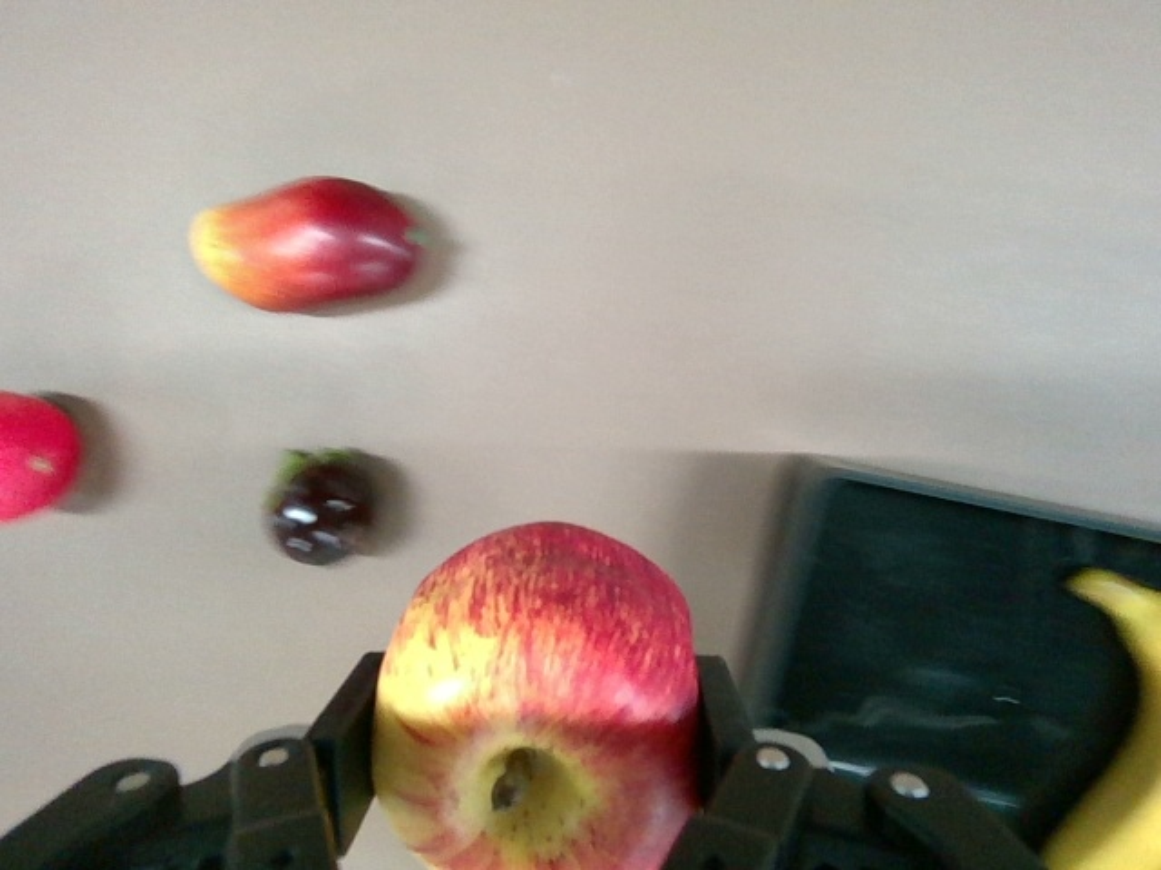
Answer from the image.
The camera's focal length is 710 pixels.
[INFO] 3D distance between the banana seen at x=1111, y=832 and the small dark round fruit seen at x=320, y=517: 45 cm
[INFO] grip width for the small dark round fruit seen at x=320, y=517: 5 cm
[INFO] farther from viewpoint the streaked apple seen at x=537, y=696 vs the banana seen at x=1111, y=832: the banana
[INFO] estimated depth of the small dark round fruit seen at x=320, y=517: 37 cm
